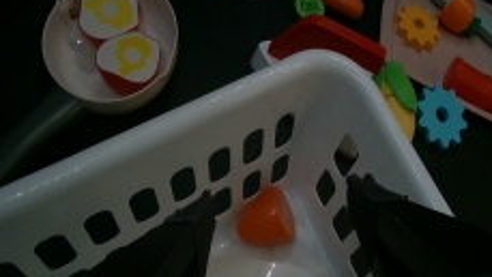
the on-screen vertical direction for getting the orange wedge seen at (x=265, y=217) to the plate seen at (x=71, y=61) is up
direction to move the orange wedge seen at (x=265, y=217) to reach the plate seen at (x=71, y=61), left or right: left
